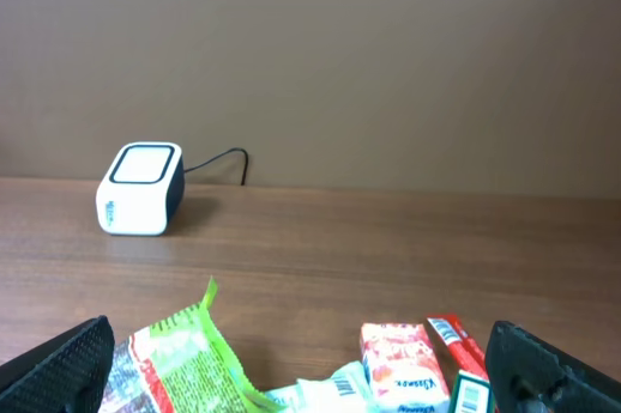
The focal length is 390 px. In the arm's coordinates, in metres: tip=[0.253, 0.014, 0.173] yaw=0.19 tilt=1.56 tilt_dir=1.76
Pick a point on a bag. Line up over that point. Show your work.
Bag: at (179, 353)
Going straight down, the gripper lands: below the picture
Error right in the picture: about -0.076 m
Error up in the picture: about 0.109 m
Picture right, in the arm's axes = (cos(yaw), sin(yaw)) = (cos(0.19), sin(0.19)) = (0.982, 0.189)
Picture up, in the arm's axes = (-sin(yaw), cos(yaw)) = (-0.189, 0.982)
Move = error right * picture right + error up * picture up = -0.076 * (0.982, 0.189) + 0.109 * (-0.189, 0.982) = (-0.095, 0.093) m
Target = tip + move = (0.253, 0.014) + (-0.095, 0.093) = (0.158, 0.107) m
Distance to move = sqrt((-0.095)^2 + 0.093^2) = 0.133 m
Lined up before the move (within 0.02 m)? 0.133 >= 0.02, so no
